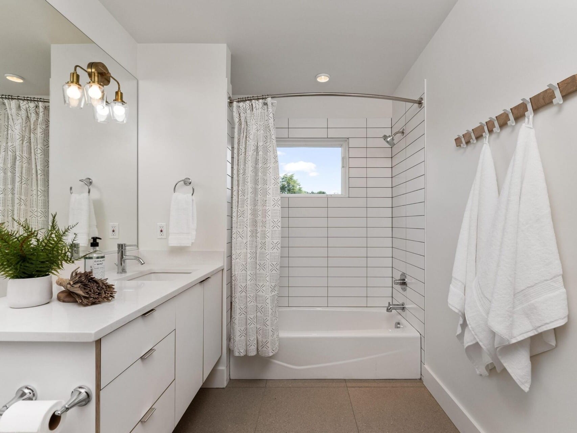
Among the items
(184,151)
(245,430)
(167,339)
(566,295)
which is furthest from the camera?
(184,151)

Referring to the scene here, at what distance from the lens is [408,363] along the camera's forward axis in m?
2.26

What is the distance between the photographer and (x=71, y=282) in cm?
109

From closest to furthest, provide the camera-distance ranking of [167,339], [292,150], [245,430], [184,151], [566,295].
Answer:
[566,295]
[167,339]
[245,430]
[184,151]
[292,150]

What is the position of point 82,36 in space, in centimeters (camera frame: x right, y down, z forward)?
(-114, -99, 166)

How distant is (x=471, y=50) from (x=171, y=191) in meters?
2.03

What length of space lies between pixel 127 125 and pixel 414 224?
7.40ft

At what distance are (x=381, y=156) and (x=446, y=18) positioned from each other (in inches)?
53.2

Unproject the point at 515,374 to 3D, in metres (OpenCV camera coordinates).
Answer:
(0.87, 0.61, 1.15)

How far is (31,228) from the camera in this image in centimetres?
132

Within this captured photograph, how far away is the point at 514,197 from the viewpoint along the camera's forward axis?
113 cm

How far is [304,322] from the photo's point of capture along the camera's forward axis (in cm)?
297

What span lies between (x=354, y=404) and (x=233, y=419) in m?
0.76

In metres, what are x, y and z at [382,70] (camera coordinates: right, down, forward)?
(0.79, -1.23, 2.52)

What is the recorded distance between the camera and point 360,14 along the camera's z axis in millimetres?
1838

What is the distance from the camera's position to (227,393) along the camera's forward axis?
205 centimetres

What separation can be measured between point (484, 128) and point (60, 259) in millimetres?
1933

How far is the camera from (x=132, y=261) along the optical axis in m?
2.13

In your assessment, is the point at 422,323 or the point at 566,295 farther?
the point at 422,323

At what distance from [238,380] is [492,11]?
106 inches

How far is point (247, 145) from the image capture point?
7.38 feet

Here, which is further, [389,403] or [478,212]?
[389,403]
